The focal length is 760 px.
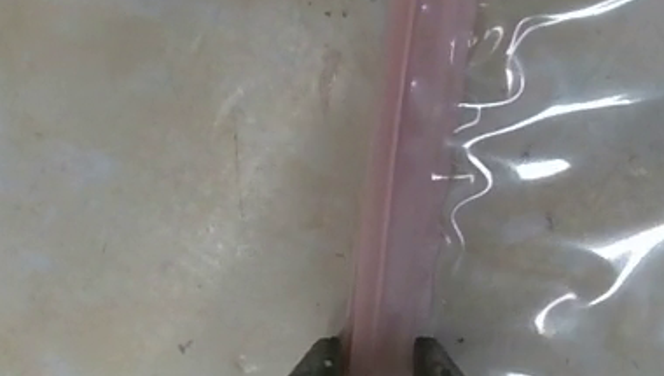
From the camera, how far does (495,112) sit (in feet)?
0.452

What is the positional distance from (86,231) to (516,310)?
3.35 inches

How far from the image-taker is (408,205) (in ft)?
0.468

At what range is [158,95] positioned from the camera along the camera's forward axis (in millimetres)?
144

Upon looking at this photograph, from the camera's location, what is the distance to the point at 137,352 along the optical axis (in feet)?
0.508

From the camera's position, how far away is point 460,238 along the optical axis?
0.468 feet

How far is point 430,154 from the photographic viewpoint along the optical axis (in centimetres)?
14.0

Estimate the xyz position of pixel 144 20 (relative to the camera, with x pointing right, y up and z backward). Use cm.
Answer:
(-3.3, 3.0, -14.2)

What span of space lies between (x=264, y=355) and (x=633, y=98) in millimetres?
86

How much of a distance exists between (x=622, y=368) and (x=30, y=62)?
12.7 centimetres

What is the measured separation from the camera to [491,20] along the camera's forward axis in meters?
0.135

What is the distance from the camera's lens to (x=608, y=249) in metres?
0.140

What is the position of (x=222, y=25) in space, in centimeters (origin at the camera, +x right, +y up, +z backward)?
(-1.9, 2.9, -14.0)

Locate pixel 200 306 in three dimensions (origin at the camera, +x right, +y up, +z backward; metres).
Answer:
(-0.026, -0.024, -0.151)

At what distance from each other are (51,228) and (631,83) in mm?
113

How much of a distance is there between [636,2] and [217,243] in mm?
89

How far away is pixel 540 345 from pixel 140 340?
0.080 meters

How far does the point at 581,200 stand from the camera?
0.456 ft
